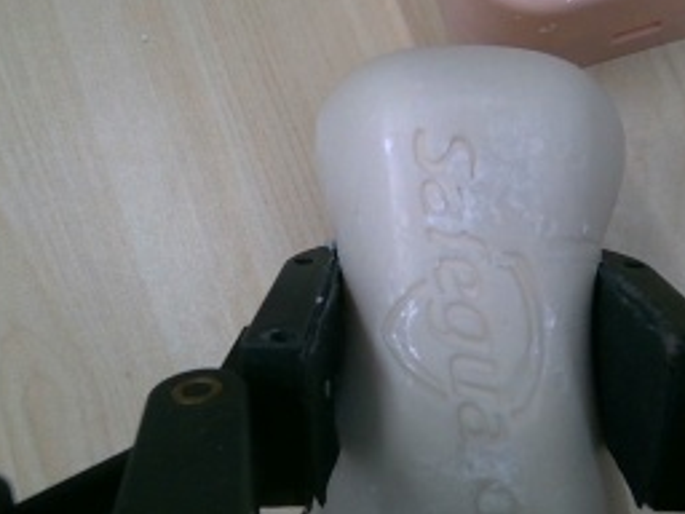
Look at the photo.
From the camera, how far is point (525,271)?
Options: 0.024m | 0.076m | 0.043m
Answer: 0.076m
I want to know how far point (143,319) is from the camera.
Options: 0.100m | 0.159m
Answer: 0.159m
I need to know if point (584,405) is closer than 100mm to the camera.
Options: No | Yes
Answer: Yes
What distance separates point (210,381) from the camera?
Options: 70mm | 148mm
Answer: 70mm
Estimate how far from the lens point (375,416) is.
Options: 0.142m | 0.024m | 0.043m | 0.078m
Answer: 0.078m
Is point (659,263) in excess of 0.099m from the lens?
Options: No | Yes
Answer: Yes
